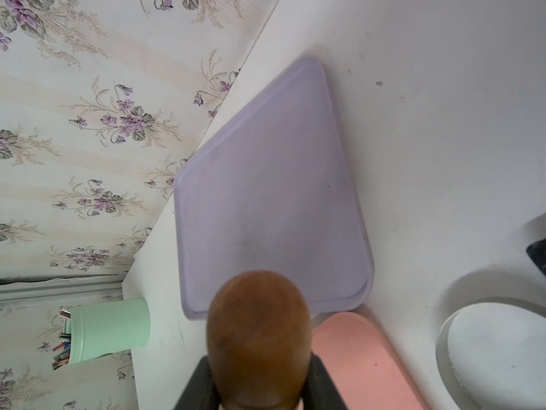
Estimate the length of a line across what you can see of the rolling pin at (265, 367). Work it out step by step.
Real size: about 2.6 cm
Edges: (209, 367), (308, 367)
Size in the image = 308 - 209 = 99 px
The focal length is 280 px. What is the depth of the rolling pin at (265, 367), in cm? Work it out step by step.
Distance from the camera = focal length * real size / size in the image = 280 * 2.6 / 99 = 7.4 cm
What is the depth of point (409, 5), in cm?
25.9
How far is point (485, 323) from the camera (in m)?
0.204
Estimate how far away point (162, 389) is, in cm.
59.4
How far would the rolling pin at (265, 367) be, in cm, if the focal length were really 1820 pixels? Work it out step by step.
Distance from the camera = focal length * real size / size in the image = 1820 * 2.6 / 99 = 47.8 cm
